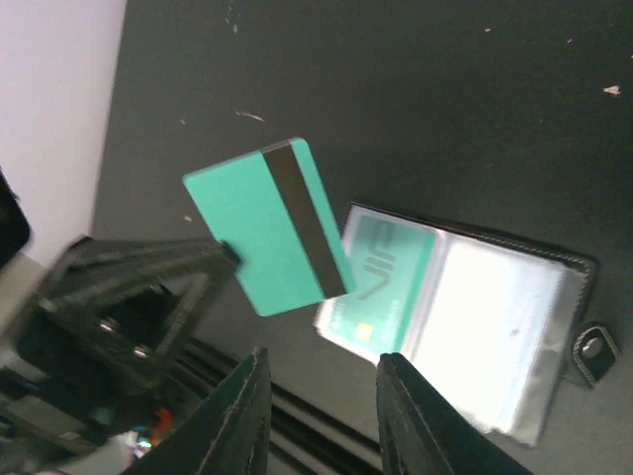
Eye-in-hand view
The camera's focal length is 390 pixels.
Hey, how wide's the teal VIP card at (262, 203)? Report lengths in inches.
Roughly 1.9 in.
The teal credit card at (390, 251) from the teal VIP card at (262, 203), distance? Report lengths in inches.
I'd say 4.4 in.
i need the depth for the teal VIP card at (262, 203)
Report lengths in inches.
The teal VIP card at (262, 203) sits about 6.6 in away.
